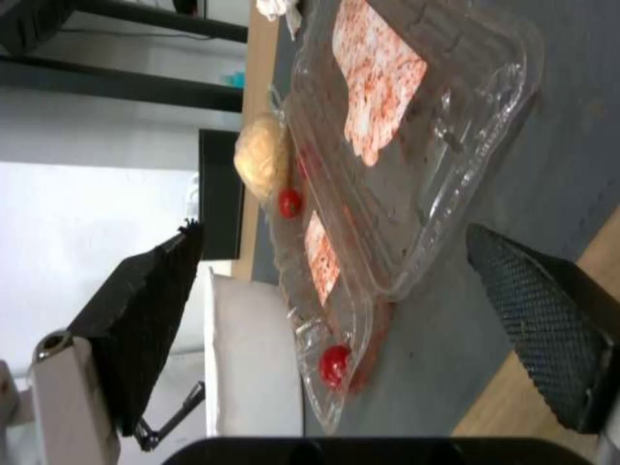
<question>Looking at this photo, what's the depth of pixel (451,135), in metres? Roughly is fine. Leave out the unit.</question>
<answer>0.15</answer>
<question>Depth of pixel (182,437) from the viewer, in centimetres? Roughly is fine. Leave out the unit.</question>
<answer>104</answer>
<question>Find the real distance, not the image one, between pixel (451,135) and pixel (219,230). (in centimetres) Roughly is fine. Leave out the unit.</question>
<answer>63</answer>
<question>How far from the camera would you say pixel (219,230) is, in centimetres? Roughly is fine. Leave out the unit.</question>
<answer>72</answer>
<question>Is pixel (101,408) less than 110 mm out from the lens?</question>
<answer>yes</answer>
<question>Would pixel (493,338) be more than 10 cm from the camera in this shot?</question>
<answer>yes</answer>
